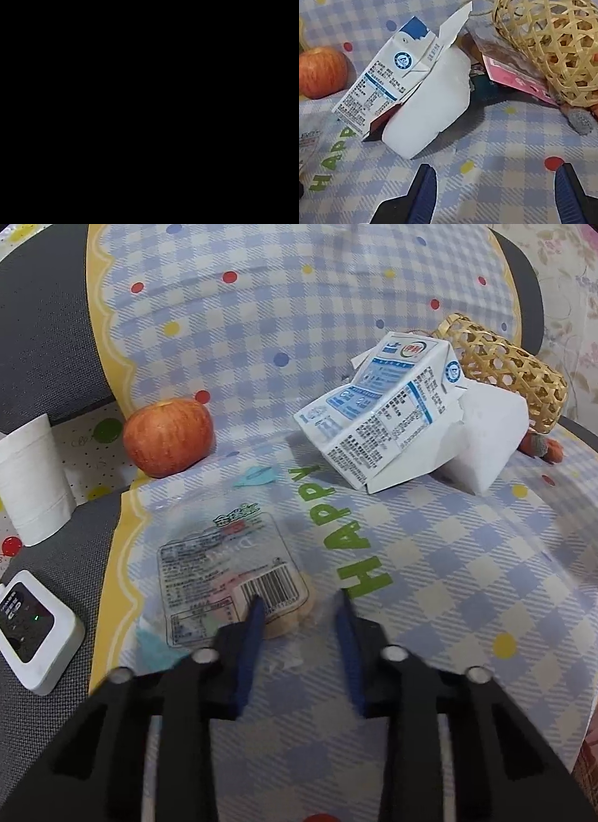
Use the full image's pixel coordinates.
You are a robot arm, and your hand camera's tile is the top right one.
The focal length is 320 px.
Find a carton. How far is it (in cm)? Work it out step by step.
Position in the image: (393, 83)
Edge pixels: (383, 45), (424, 78)
Size in the image = √((424 − 383)² + (78 − 45)²) = 53 px
Real size ≈ 4.2 cm
Distance from the camera = focal length × real size / size in the image = 320 × 4.2 / 53 = 25.4 cm
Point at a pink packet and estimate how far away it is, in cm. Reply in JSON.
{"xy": [512, 73], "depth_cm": 27.3}
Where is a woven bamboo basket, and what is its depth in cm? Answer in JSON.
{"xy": [564, 42], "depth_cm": 22.7}
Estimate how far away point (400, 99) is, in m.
0.256
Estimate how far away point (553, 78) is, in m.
0.230
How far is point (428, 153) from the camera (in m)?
0.259
